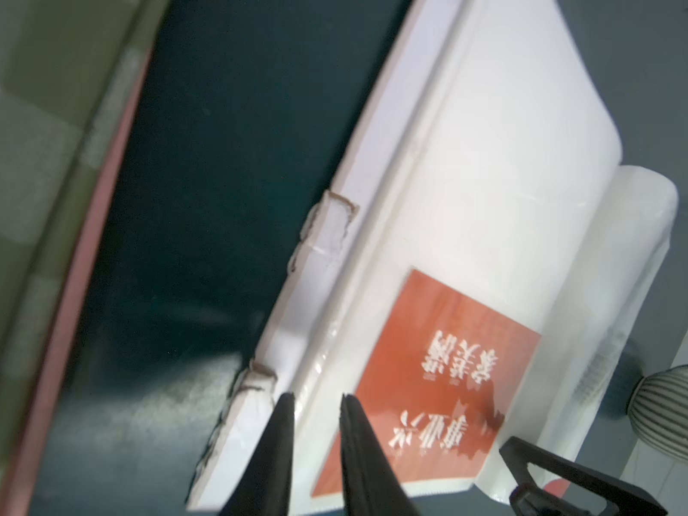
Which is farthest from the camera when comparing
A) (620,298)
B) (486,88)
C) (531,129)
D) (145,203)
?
(620,298)

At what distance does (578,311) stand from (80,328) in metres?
0.256

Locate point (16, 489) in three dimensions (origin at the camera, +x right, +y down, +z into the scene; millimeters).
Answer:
(-78, 51, 63)

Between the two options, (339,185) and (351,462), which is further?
(339,185)

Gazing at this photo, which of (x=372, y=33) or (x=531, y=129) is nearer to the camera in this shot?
(x=372, y=33)

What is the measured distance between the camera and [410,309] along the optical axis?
0.125 m

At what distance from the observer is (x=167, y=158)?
71 millimetres

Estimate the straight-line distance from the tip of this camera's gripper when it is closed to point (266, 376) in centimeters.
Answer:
2.2

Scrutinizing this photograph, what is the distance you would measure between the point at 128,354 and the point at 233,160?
60mm

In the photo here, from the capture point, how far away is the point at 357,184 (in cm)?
10.0

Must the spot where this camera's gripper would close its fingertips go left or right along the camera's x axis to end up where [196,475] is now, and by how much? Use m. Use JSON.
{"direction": "left", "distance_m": 0.044}

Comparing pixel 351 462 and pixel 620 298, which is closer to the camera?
pixel 351 462

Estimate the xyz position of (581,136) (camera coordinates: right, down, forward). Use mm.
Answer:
(126, -61, 164)

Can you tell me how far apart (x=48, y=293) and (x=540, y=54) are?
188mm

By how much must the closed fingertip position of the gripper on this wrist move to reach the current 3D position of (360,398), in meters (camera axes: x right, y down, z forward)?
(0.014, 0.006, 0.027)

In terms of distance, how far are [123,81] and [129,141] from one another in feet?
0.049

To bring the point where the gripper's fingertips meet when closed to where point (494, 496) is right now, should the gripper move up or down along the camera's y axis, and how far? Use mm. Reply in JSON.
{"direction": "down", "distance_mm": 104}

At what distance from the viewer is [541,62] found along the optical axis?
0.433 ft

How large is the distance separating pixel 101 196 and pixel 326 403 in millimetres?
97

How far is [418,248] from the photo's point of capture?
0.119 metres

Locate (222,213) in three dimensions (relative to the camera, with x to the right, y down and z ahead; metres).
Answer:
(-0.036, -0.012, 0.082)

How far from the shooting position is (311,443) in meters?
0.113

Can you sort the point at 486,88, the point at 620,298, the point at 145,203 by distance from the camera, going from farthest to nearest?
the point at 620,298 → the point at 486,88 → the point at 145,203

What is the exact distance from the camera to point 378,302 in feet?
0.379

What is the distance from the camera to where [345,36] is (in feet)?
0.292

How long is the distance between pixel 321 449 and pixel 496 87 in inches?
6.03

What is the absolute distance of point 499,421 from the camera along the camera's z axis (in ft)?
0.655
